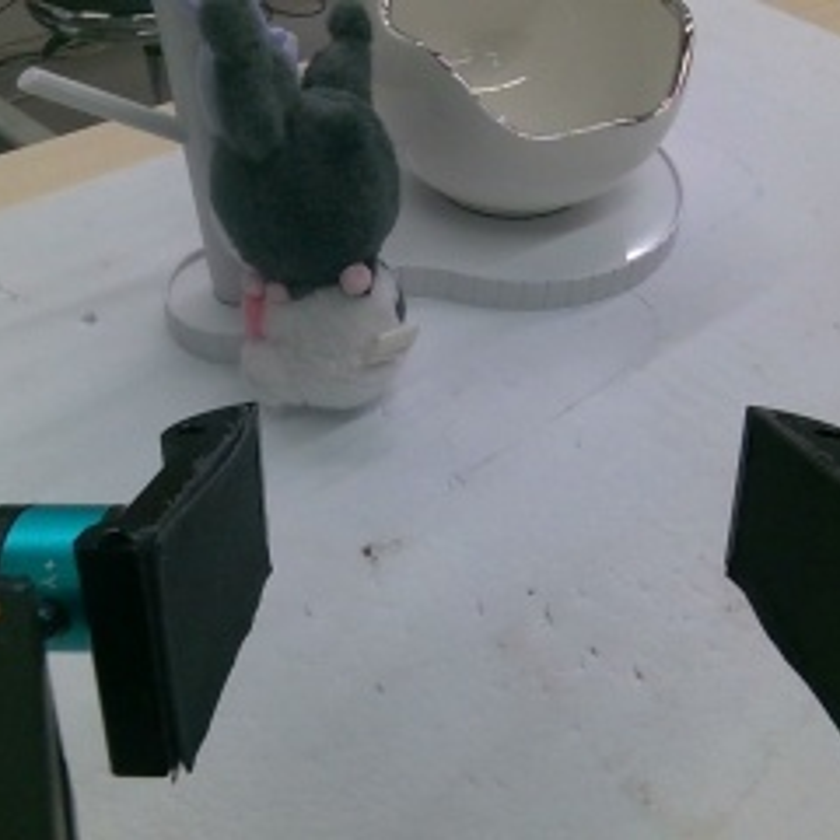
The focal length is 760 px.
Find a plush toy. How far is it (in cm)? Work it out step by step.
Location: (306, 176)
Endpoints: (292, 66), (328, 407)
Span in the image = √((328 − 292)² + (407 − 66)²) = 343 px
True span ≈ 10.5 cm
Distance from the camera = focal length × true span ÷ span in the image = 760 × 10.5 ÷ 343 = 23.3 cm
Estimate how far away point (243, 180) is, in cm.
21.6
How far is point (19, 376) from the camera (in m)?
0.28
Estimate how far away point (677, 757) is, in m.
0.21
